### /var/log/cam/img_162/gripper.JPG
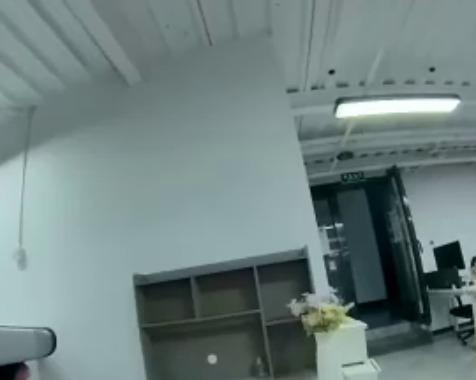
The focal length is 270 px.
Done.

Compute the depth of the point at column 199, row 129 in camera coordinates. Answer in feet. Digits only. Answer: 5.4
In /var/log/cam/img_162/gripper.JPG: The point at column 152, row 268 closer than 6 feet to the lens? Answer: Yes.
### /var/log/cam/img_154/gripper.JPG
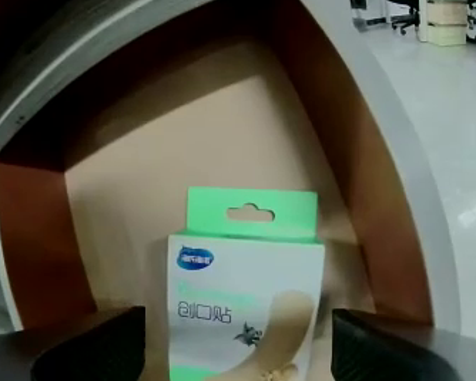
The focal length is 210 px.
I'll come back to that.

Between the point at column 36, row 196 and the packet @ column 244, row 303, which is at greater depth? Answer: point at column 36, row 196
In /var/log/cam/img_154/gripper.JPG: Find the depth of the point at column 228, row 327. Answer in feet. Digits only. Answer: 0.3
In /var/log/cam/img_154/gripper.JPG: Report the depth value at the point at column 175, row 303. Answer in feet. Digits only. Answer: 0.3
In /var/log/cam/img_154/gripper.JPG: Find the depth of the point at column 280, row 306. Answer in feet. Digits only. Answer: 0.3
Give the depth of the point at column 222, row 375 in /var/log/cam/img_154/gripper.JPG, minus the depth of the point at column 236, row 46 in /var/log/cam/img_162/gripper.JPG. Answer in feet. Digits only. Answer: -5.9
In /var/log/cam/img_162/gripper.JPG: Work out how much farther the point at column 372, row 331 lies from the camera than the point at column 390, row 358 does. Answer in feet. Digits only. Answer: 2.0
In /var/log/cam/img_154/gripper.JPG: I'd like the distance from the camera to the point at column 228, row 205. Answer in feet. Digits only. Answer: 0.4
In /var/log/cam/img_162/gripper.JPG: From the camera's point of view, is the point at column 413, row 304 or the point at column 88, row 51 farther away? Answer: point at column 413, row 304
